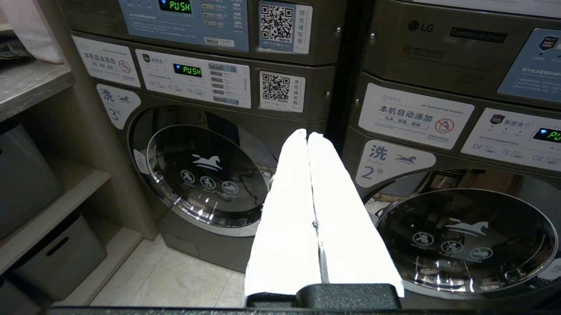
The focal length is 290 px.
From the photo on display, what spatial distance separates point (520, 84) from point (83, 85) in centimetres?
102.5

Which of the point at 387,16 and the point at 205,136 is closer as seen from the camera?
the point at 387,16

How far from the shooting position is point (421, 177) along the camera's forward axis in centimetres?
65.1

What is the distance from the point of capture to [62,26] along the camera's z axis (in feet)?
2.392

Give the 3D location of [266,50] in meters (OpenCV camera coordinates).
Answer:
(-0.028, -0.219, 0.569)

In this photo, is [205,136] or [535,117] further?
[205,136]

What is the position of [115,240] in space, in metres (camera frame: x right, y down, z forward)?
(-0.764, 0.370, 1.327)

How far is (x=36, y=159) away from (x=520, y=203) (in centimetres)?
131.8

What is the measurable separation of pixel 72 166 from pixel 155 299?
63.4 cm

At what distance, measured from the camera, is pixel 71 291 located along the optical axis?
112.8 cm

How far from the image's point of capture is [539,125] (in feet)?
1.623

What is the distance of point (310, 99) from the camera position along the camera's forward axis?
0.623m

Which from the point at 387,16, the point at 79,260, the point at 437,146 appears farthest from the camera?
the point at 79,260

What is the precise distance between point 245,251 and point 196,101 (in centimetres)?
66.3

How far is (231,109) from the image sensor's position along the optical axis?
684 millimetres

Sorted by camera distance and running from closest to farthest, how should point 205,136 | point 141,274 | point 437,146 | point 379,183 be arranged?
point 437,146 < point 379,183 < point 205,136 < point 141,274

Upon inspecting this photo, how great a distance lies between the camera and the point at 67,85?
80.6 centimetres

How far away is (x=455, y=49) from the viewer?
46.0cm

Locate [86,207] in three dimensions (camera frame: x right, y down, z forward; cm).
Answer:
(-92.5, 22.1, 136.5)

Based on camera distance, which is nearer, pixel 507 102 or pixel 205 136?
pixel 507 102

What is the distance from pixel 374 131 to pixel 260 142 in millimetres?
283

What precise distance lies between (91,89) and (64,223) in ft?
1.755

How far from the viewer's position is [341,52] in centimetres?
57.4
